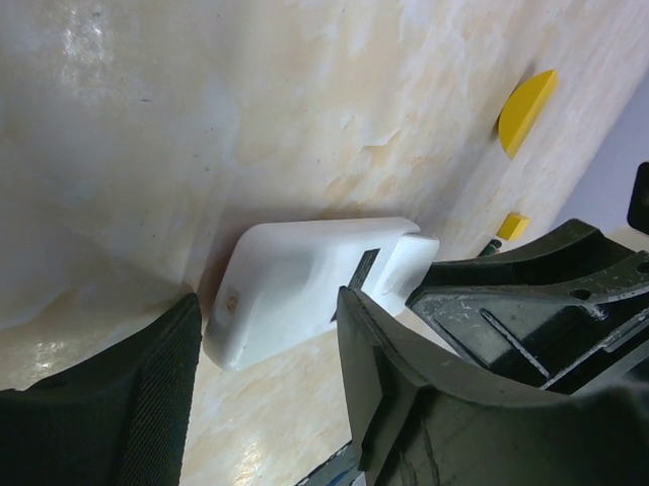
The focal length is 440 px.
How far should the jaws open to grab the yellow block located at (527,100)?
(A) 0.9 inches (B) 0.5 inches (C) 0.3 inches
A
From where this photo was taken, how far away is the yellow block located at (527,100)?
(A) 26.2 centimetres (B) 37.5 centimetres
A
